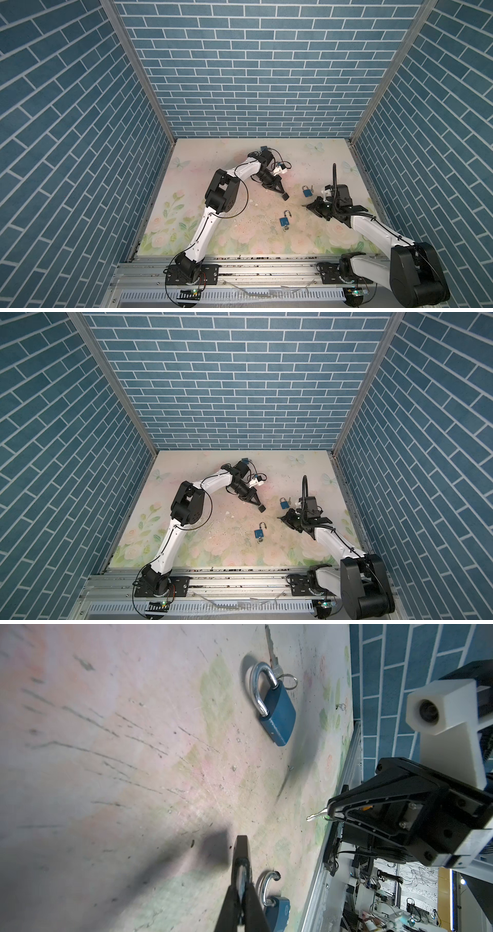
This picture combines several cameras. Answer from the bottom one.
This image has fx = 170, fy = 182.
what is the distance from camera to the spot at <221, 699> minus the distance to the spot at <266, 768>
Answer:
-50 millimeters
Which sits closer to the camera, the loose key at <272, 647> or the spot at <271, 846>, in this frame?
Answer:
the loose key at <272, 647>
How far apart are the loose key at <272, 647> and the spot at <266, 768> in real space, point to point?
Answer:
95 millimeters
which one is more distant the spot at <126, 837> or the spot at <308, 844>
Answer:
the spot at <308, 844>
